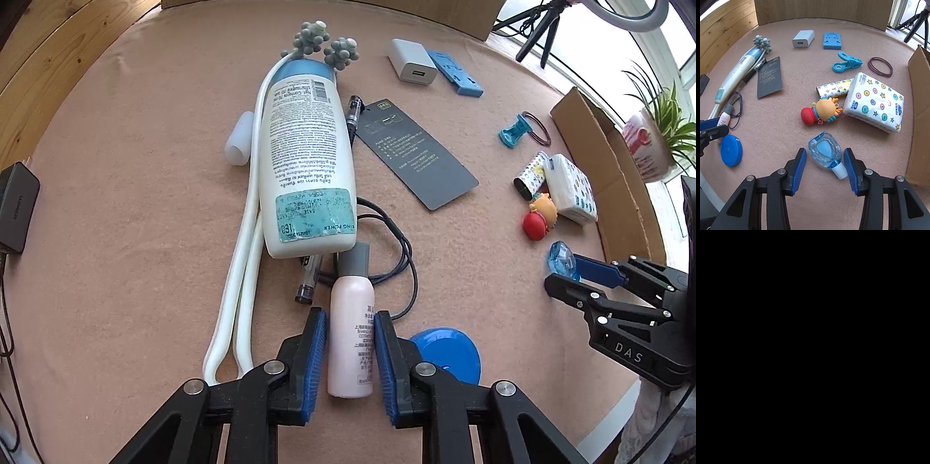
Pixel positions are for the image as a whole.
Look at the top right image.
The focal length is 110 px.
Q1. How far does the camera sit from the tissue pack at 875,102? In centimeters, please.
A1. 10.4 cm

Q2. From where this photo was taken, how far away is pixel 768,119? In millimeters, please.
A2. 145 mm

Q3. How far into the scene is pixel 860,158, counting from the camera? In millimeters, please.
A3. 114 mm

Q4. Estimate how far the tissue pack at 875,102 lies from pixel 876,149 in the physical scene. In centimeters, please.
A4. 5.8 cm

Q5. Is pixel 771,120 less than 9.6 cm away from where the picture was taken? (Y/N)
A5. N

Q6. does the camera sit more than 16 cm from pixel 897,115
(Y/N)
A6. N

